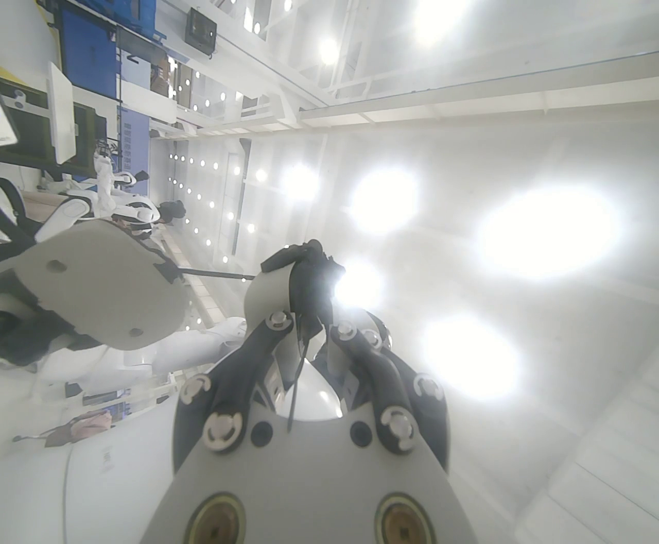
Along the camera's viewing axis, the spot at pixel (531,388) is 3.78 metres out.
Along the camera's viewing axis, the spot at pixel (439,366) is 4.31 metres out.
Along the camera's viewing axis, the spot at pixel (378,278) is 4.75 metres out.
